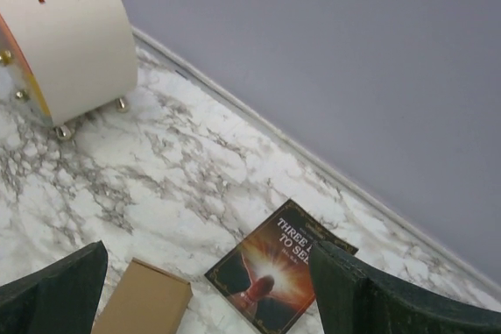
Do we move right or left to line up with the dark book?
Answer: right
Going 10 centimeters along the direction the fingers point: short of the cardboard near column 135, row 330 still? Answer yes or no.
Answer: no
I need to center on the cardboard. Shift left or right?
Answer: left
How far ahead, along the approach direction, is the dark book from the gripper fingers?
Answer: approximately 17.0 centimeters
